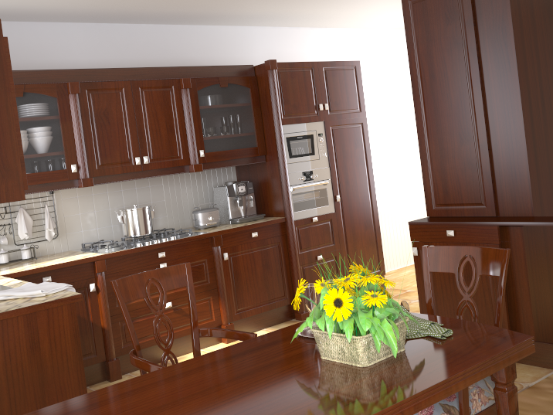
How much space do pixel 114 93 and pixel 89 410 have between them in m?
3.25

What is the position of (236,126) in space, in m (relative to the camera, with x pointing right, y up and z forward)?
(-0.31, 0.63, 5.24)

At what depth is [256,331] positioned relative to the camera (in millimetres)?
5204

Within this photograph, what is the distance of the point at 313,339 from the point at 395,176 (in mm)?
5122

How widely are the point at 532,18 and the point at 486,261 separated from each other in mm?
2159

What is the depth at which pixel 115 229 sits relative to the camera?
5.11 meters

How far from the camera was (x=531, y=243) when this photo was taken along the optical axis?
147 inches

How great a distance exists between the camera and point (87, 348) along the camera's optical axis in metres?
4.37

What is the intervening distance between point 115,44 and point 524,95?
9.85 ft

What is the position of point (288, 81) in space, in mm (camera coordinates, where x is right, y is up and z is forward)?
(95, 1006, 5406)

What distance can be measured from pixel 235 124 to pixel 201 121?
0.30 meters

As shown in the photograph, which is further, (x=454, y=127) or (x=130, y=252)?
(x=130, y=252)

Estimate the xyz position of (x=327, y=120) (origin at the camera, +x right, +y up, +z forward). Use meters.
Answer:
(0.42, 0.73, 5.66)

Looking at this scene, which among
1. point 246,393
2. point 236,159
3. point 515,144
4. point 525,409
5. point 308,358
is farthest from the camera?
point 236,159

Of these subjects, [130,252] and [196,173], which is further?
[196,173]

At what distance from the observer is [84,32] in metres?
4.97

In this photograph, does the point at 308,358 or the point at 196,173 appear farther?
the point at 196,173

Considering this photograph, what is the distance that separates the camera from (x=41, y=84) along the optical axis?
4.31 metres

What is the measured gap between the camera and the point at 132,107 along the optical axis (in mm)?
4697

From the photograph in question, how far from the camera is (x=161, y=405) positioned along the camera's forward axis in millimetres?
1669

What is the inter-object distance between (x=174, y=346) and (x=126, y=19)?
2408 mm

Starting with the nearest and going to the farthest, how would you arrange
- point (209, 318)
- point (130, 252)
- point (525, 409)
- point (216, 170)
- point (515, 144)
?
point (525, 409)
point (515, 144)
point (130, 252)
point (209, 318)
point (216, 170)

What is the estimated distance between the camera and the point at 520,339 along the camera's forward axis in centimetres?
181
